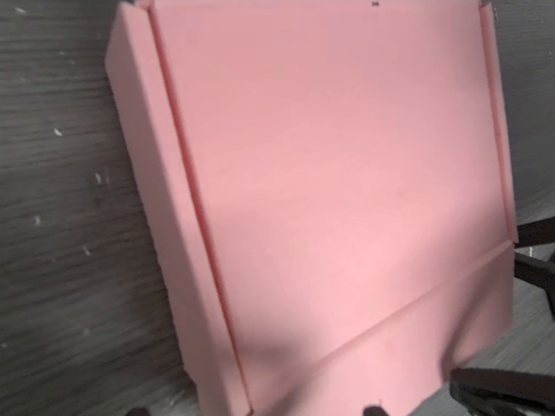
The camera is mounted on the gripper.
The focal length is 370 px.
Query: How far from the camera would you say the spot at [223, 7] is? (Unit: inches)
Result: 3.9
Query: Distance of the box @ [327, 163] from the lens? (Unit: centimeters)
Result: 11.6
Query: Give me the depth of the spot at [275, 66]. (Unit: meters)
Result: 0.106
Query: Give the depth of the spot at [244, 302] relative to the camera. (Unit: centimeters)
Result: 9.9
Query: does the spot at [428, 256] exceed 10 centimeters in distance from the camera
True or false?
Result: true
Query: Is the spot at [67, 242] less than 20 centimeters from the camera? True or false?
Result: true
